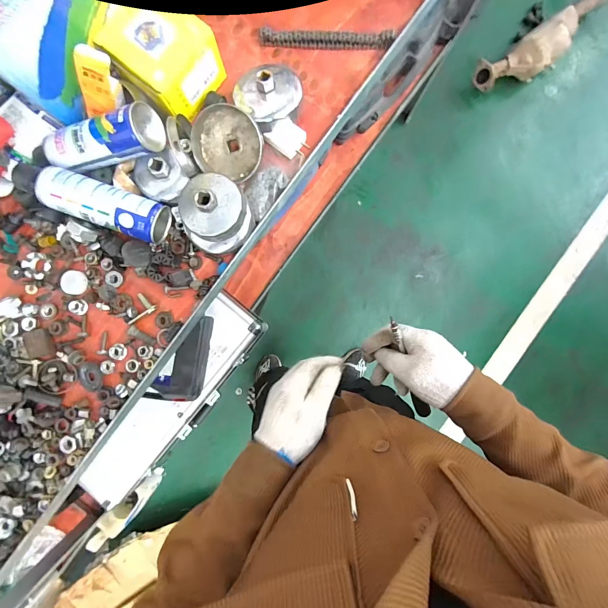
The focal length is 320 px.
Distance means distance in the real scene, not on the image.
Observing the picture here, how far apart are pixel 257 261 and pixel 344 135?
1.451 feet

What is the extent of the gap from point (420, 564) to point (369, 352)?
0.28m

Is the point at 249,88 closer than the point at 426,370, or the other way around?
the point at 426,370

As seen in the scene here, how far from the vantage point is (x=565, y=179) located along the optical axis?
142.2 cm

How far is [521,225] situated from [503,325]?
44.4 centimetres

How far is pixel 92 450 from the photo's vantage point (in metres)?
0.43

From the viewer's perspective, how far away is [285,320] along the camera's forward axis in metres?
1.49

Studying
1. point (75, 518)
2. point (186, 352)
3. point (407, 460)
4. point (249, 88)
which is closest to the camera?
point (407, 460)

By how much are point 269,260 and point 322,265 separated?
1.621ft

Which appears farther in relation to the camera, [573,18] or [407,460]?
[573,18]

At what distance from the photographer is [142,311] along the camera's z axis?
1.467 ft

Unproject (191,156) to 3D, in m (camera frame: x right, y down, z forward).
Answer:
(-0.150, -0.195, 0.428)

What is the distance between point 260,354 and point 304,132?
1158 mm

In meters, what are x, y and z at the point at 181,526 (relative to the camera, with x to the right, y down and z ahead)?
(-0.132, 0.242, 0.349)

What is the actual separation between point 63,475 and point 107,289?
260 mm

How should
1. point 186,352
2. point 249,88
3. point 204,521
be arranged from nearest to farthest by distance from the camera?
point 204,521 < point 249,88 < point 186,352

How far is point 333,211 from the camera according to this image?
1412 millimetres

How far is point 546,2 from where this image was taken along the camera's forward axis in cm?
135.5

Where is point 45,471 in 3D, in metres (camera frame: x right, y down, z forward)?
(-0.351, 0.226, 0.436)

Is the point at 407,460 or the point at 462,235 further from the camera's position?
the point at 462,235

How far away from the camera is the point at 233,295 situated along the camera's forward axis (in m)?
0.97

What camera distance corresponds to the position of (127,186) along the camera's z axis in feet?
1.40

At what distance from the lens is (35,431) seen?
1.426 feet
